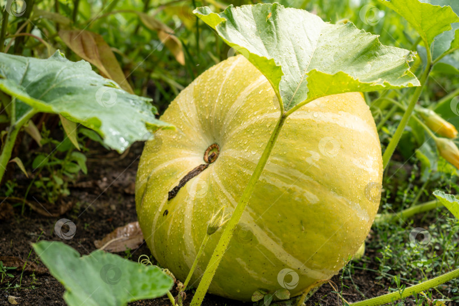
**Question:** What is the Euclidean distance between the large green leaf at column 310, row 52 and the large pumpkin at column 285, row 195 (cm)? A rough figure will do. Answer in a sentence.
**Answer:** Taking depth into account, the large green leaf at column 310, row 52 and the large pumpkin at column 285, row 195 are 17 centimeters apart.

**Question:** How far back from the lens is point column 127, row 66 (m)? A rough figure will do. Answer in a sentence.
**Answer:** In this image, the depth of point column 127, row 66 is roughly 1.19 meters.

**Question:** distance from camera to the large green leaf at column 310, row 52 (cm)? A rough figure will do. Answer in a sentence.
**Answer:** The distance from the camera to the large green leaf at column 310, row 52 is 75 centimeters.

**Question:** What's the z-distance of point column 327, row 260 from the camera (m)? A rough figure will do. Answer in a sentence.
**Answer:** Along the camera's viewing axis, point column 327, row 260 is 0.79 meters out.

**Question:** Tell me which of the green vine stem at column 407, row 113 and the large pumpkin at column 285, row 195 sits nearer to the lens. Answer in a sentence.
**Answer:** In this photo, of the green vine stem at column 407, row 113 and the large pumpkin at column 285, row 195, the one closer to the camera is the large pumpkin.

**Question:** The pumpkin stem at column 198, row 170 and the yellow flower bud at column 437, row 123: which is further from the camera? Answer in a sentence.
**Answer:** Between the pumpkin stem at column 198, row 170 and the yellow flower bud at column 437, row 123, the more distant from the lens is the yellow flower bud.

